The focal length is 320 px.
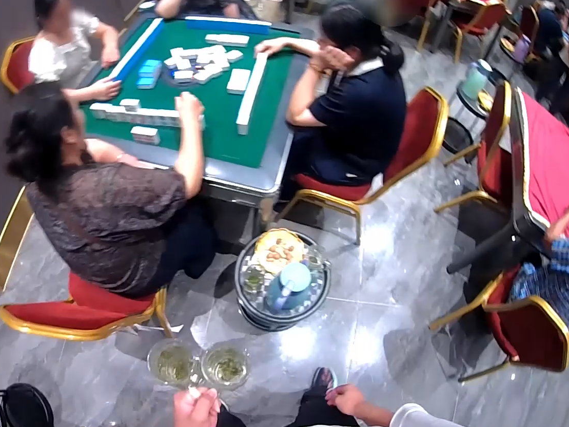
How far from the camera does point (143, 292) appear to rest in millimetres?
1018

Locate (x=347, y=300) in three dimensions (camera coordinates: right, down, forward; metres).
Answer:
(0.330, 0.439, 1.544)

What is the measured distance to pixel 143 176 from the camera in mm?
747

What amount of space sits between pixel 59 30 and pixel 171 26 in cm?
57.4

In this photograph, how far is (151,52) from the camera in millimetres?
1173

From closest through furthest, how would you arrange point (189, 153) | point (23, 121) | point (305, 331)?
point (23, 121) < point (189, 153) < point (305, 331)

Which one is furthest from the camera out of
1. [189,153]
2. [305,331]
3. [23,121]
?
[305,331]

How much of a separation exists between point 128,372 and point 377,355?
1205 mm

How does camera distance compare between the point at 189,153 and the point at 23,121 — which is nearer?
the point at 23,121

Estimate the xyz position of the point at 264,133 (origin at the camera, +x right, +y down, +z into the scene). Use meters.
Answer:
(-0.065, -0.267, 1.041)

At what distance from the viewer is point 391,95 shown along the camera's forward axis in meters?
0.955

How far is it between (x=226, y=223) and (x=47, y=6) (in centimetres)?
137.1

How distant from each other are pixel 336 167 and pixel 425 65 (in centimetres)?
179.7

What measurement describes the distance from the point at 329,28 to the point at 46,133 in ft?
2.650

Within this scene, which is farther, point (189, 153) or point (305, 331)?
point (305, 331)

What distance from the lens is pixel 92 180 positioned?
2.162ft

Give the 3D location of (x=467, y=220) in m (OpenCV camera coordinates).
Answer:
(1.149, 0.055, 1.728)

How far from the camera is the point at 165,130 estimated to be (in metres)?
0.999

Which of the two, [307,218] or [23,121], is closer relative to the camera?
[23,121]

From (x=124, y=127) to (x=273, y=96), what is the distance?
56.3 cm

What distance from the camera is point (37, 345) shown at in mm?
1168

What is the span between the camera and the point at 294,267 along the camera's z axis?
94.0cm

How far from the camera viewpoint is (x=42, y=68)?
94.2 centimetres
